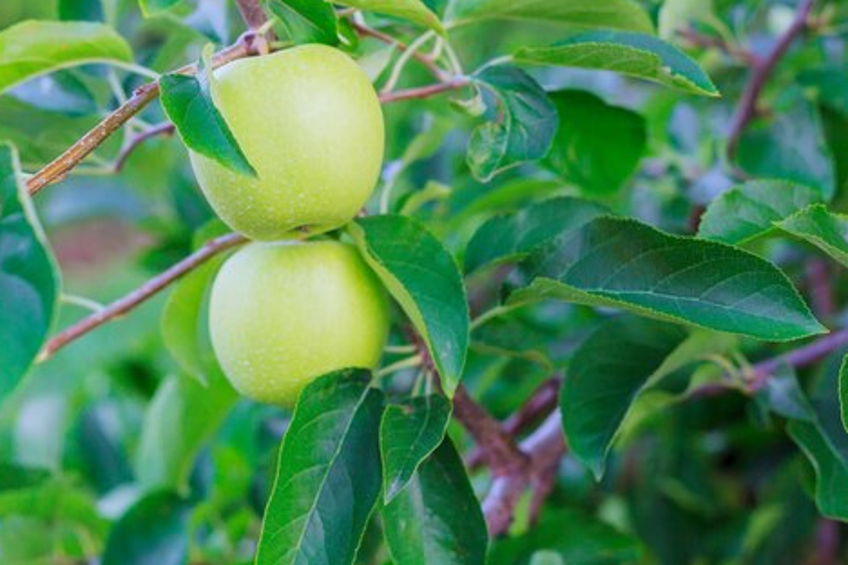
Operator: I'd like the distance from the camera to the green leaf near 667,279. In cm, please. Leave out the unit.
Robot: 62.6
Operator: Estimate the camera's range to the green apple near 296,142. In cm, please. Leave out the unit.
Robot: 60.3
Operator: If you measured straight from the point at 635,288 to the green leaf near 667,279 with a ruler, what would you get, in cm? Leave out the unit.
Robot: 1.2
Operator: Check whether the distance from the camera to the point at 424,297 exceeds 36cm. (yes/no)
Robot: yes
